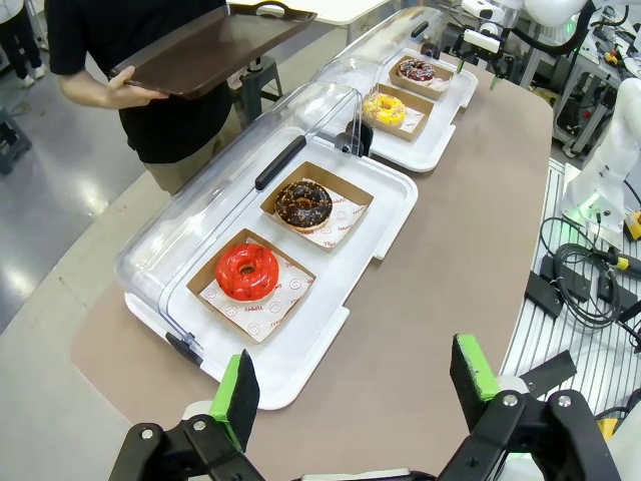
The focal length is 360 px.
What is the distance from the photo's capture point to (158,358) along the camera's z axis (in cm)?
47.4

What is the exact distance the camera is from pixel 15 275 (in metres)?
1.466

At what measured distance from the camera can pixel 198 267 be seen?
54.2 centimetres

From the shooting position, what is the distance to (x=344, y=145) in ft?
2.097

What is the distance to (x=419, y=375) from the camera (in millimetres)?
478

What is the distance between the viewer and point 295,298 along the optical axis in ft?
1.713

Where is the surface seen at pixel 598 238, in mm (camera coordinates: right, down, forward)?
(763, -17, 783)

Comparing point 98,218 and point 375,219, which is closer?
point 375,219

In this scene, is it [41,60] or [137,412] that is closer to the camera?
[137,412]

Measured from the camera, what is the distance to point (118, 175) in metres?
1.816

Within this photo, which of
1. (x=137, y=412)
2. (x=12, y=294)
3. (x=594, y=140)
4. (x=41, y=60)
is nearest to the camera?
(x=137, y=412)

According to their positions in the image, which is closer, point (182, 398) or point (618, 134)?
point (182, 398)

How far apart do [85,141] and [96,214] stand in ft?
2.261

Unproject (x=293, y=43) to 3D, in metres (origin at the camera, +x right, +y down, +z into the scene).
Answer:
(-0.191, -1.554, 2.504)

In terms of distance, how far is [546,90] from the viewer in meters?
2.146

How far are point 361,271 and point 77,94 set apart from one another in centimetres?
66.3

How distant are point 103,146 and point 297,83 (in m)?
1.309

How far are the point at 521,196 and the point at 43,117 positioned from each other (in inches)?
121.58

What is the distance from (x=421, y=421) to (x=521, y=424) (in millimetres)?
414

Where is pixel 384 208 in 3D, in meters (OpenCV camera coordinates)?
(0.111, -0.062, 0.611)

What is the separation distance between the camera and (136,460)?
7.4 centimetres

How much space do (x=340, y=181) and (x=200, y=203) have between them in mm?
293

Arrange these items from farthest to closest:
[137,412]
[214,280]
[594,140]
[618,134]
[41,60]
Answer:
[41,60], [594,140], [618,134], [214,280], [137,412]
